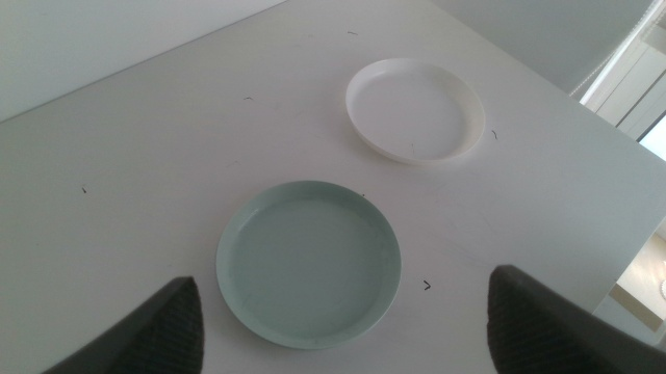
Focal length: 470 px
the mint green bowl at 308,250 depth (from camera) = 52.5cm
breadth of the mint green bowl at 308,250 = 19.4cm
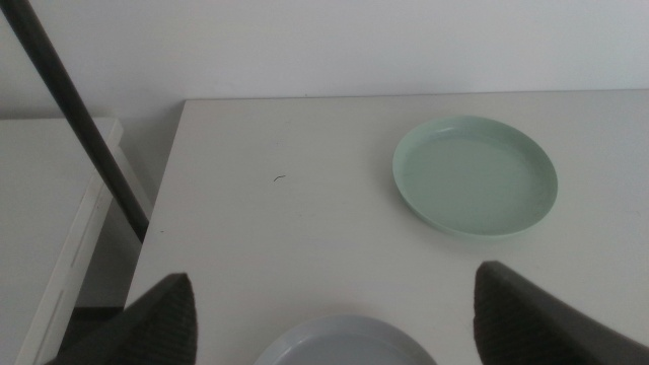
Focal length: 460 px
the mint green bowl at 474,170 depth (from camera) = 58.5cm
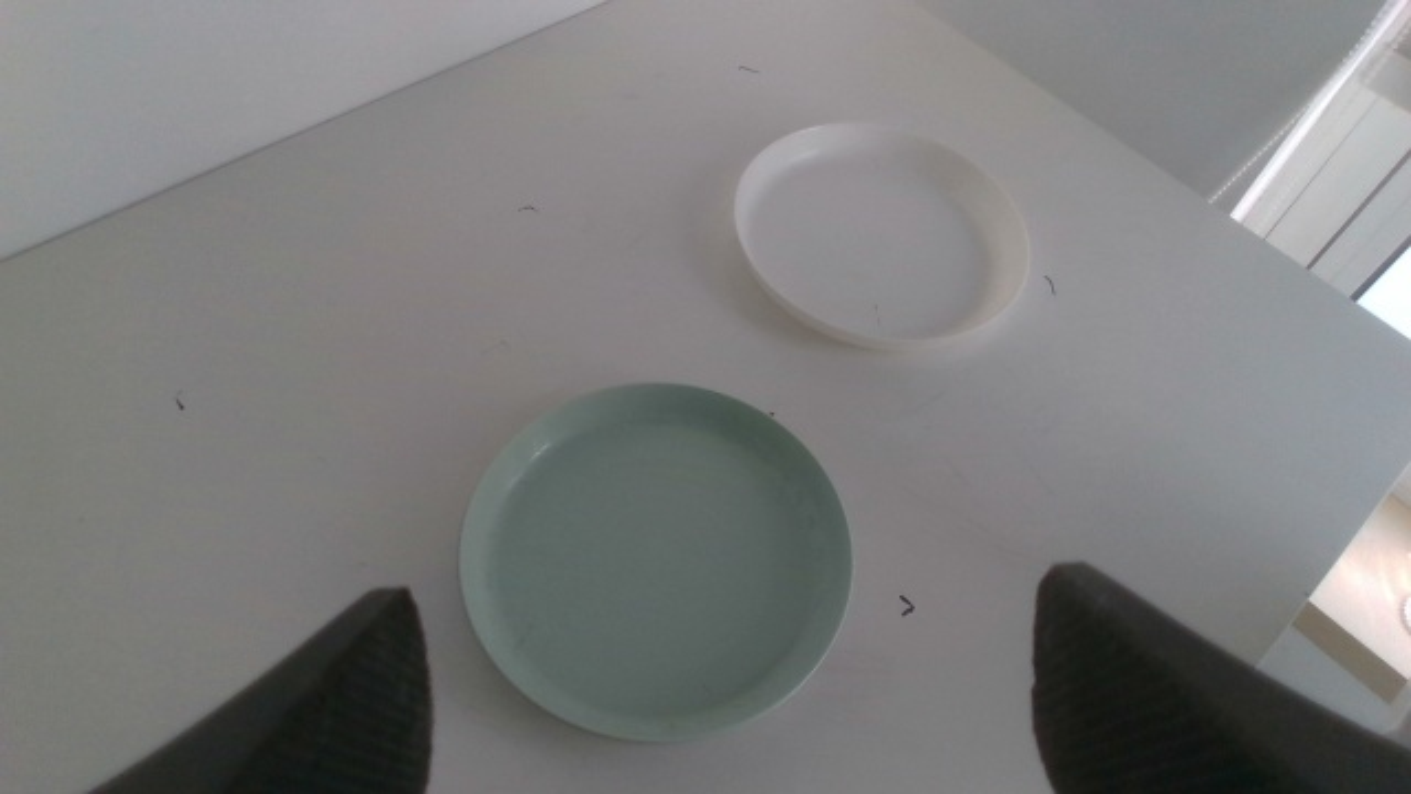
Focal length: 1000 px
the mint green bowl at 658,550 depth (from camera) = 51.9cm
